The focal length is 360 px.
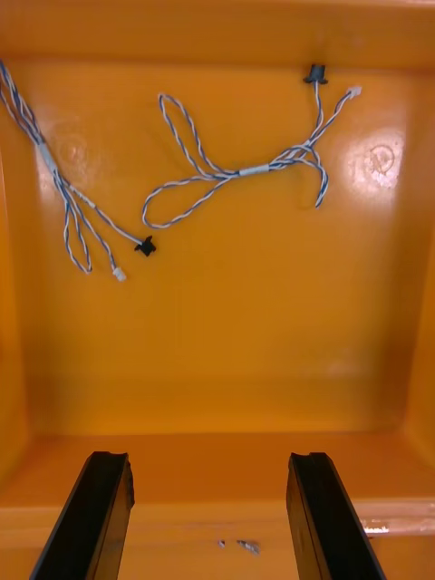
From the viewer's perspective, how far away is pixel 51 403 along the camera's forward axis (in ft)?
0.896

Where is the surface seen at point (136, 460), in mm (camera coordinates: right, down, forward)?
(-54, 125, 260)

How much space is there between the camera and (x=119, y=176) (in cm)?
23.8

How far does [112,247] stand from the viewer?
0.816ft

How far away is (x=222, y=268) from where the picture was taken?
0.257m

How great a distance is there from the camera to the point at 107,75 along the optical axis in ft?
0.735

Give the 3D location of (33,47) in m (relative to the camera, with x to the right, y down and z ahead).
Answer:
(-0.105, -0.145, 0.211)

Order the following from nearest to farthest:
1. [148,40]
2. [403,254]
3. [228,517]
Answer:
1. [148,40]
2. [228,517]
3. [403,254]

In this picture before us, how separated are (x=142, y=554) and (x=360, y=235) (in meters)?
0.323

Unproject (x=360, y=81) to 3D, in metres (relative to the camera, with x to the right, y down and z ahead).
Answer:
(0.099, -0.138, 0.234)

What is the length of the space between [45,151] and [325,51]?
7.26 inches

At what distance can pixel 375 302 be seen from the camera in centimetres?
27.0

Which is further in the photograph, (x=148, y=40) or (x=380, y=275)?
(x=380, y=275)

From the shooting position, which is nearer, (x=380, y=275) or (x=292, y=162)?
(x=292, y=162)

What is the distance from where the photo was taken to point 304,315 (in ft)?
0.882

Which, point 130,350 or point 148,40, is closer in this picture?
point 148,40

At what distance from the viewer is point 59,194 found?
0.239 m

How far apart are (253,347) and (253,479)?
92 mm

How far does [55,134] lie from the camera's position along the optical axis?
230mm

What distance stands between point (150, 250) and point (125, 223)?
0.083 ft

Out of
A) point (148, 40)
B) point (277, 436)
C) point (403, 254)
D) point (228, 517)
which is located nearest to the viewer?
point (148, 40)

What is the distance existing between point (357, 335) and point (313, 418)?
7.6 cm

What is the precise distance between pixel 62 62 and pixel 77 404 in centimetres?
23.7
